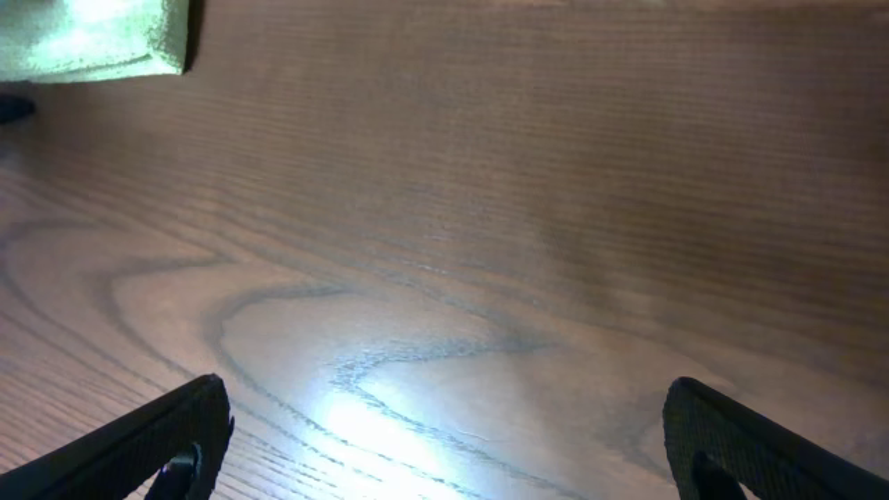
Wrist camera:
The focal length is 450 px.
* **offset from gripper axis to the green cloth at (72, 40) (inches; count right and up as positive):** (-9.7, 2.9)
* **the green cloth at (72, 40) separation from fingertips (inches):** 14.1
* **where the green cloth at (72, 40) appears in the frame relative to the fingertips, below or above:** above
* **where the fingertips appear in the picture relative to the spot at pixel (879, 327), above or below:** below
